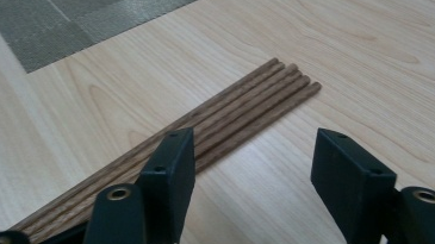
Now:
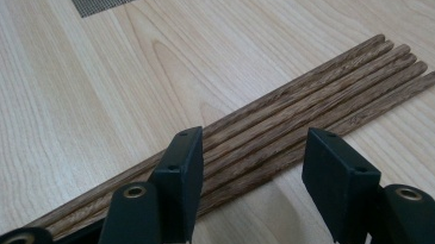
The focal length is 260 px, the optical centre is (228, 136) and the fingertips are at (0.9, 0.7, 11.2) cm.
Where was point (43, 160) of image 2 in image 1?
out of view
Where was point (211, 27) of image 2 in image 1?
[139, 69]
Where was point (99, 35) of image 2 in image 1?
[43, 86]
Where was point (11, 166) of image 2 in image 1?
out of view
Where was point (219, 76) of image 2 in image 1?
[145, 108]
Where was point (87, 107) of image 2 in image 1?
[32, 147]
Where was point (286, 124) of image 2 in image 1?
[196, 138]
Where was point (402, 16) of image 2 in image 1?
[296, 40]
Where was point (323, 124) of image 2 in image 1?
[225, 135]
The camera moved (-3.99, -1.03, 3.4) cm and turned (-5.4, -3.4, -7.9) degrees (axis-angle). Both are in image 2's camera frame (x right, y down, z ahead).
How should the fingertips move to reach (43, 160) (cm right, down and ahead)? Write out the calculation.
Match in image 1: out of view, so can't triangulate
Depth ≈ 12.5 cm
Right of the camera = (x − centre x) × depth / focal length = (43 − 228) × 12.5 / 260 = -8.9 cm
Down from the camera = (y − centre y) × depth / focal length = (160 − 136) × 12.5 / 260 = 1.2 cm
Offset = (right, down, depth) − fingertips = (-8.9, 1.2, 12.5) − (0.9, 0.7, 11.2) = (-9.8, 0.5, 1.3) cm
Between the fingers? no
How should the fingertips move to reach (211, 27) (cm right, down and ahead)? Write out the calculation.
Match in image 1: (139, 69)
Lens distortion: small
Without the rotation = (139, 69) rotated by (5.4, 3.4, 7.9) degrees = (165, 33)
Shift in x = 165 − 211 = -46 px
Pixels from centre = 165 − 228 = -63 px
Depth = (focal length × move right − pixels from centre × move ahead) / shift = (260 × (-3.99) − (-63) × 3.4) / (-46) = (-1037.4 − (-214.2)) / (-46) = -823.2 / (-46) = 17.9 cm
Right of the camera = (x − centre x) × depth / focal length = (211 − 228) × 17.9 / 260 = -1.2 cm
Down from the camera = (y − centre y) × depth / focal length = (27 − 136) × 17.9 / 260 = -7.5 cm
Offset = (right, down, depth) − fingertips = (-1.2, -7.5, 17.9) − (0.9, 0.7, 11.2) = (-2.1, -8.2, 6.7) cm
Between the fingers? no
